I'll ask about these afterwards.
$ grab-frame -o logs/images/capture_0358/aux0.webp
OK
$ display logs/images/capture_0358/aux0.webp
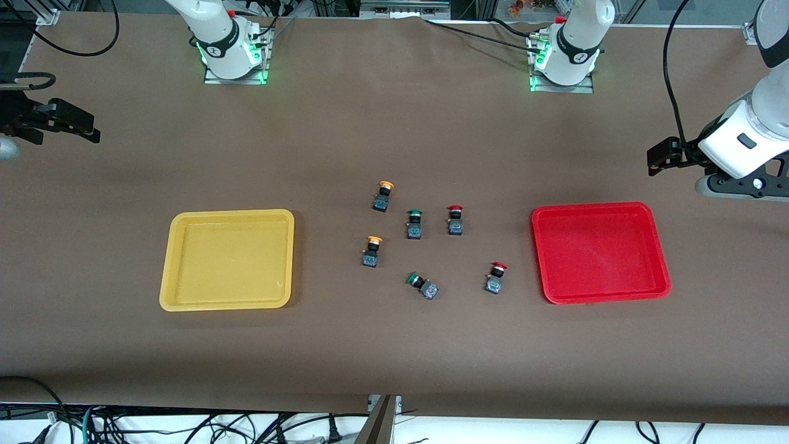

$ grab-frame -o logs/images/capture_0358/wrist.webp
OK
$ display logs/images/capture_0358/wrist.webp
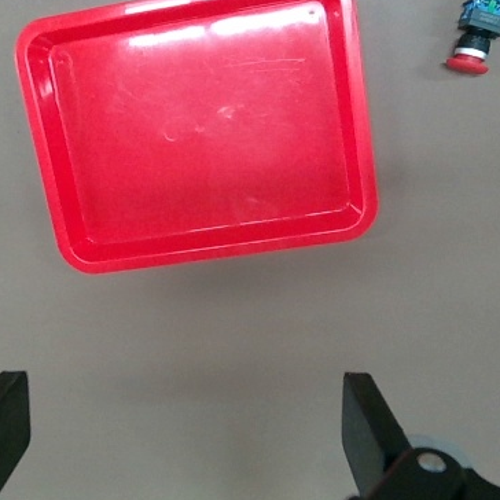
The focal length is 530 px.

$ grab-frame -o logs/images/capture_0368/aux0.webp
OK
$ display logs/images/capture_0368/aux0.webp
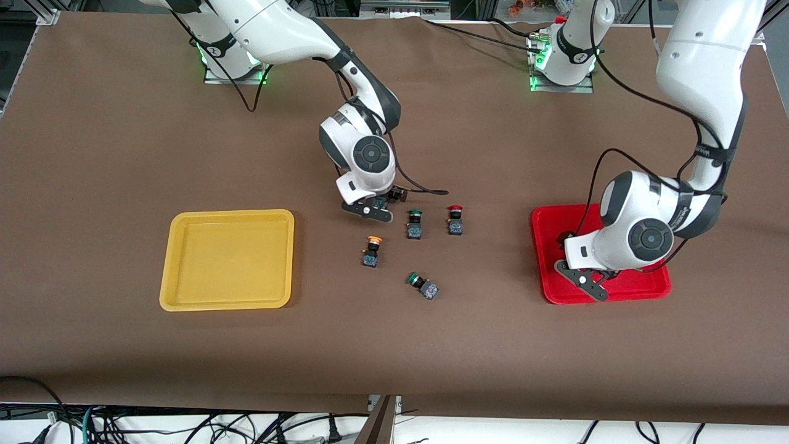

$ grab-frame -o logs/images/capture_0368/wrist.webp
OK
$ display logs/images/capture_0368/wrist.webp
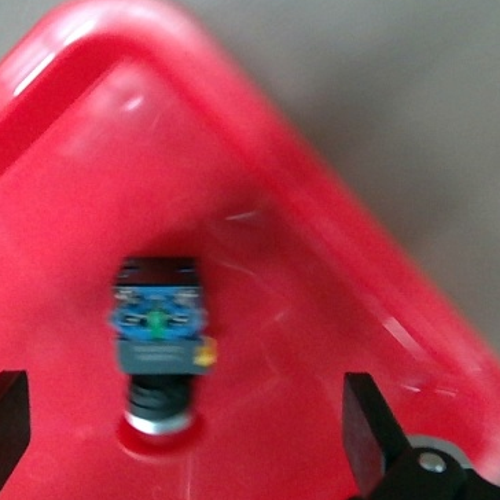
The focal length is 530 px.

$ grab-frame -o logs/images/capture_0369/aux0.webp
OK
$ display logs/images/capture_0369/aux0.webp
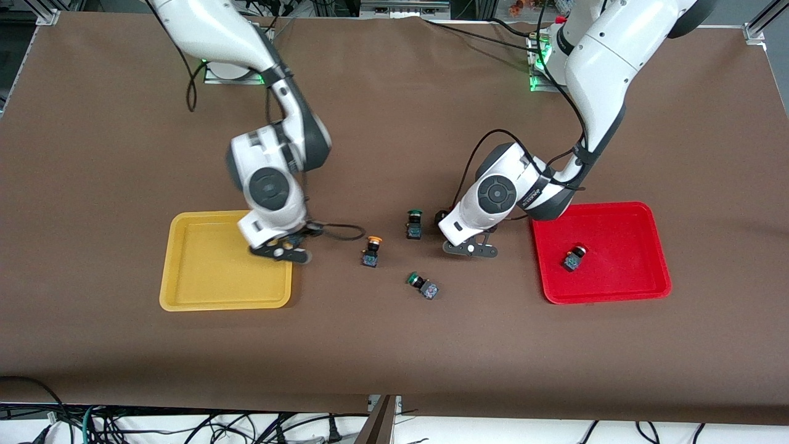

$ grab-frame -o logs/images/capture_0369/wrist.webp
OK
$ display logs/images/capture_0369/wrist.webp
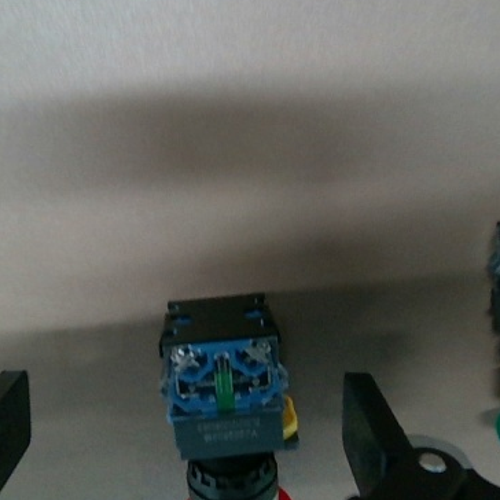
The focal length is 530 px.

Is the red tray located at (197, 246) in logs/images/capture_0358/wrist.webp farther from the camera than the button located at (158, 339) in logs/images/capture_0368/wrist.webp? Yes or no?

Yes

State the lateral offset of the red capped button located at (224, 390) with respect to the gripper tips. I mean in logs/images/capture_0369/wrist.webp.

11 mm to the right

